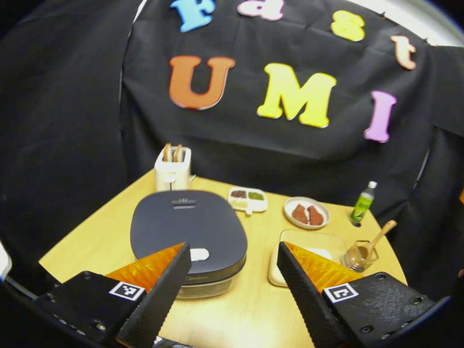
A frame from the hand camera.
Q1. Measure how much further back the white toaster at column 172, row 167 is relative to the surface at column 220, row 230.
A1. My estimate is 26.3 centimetres.

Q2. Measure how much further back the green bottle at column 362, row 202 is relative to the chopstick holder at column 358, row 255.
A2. My estimate is 22.0 centimetres.

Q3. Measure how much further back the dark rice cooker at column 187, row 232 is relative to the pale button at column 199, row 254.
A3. My estimate is 4.2 centimetres.

